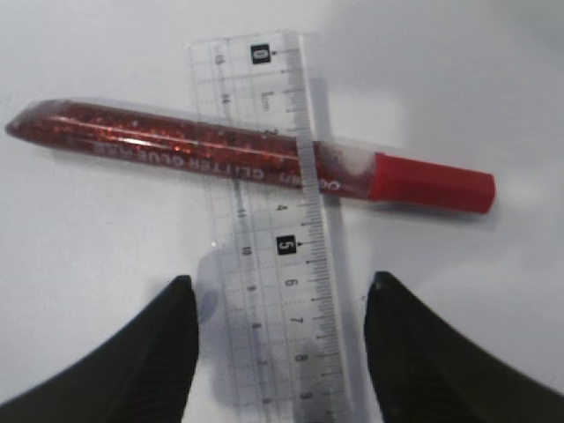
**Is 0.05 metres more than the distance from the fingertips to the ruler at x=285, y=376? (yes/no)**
yes

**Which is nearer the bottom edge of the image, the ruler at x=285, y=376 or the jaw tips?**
the ruler at x=285, y=376

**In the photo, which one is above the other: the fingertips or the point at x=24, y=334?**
the fingertips

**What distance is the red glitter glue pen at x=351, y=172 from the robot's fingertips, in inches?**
1.5

